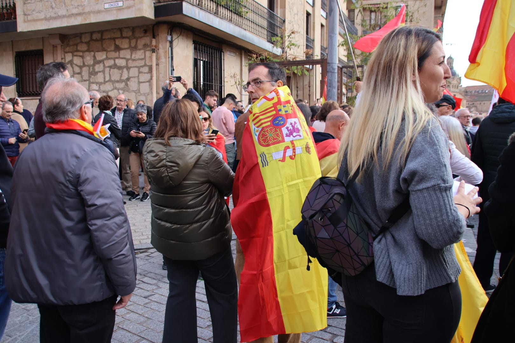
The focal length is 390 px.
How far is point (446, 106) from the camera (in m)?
5.207
